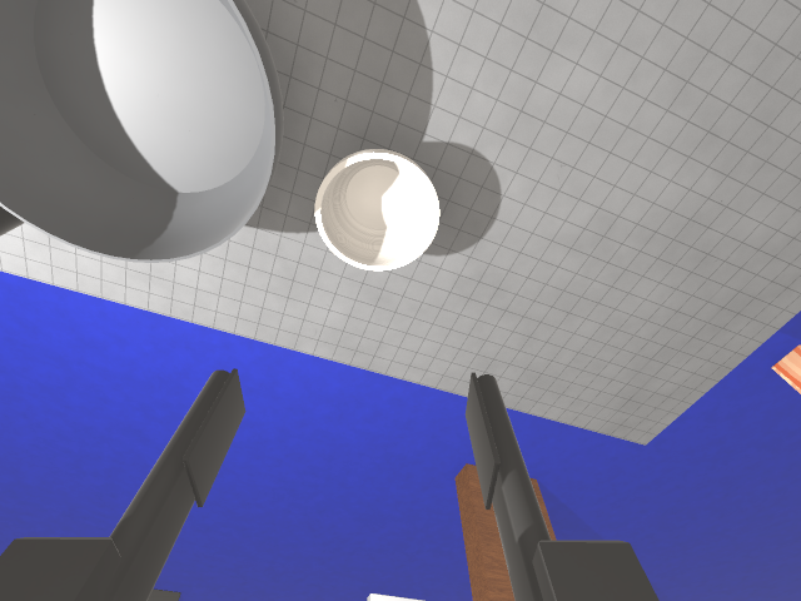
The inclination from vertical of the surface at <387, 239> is 34 degrees.
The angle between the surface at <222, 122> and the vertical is 90 degrees.
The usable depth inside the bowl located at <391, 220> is 1.6 inches.
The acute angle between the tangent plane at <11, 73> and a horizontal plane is 61 degrees.
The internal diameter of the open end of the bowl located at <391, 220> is 3.5 inches.
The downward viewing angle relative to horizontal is 56 degrees.
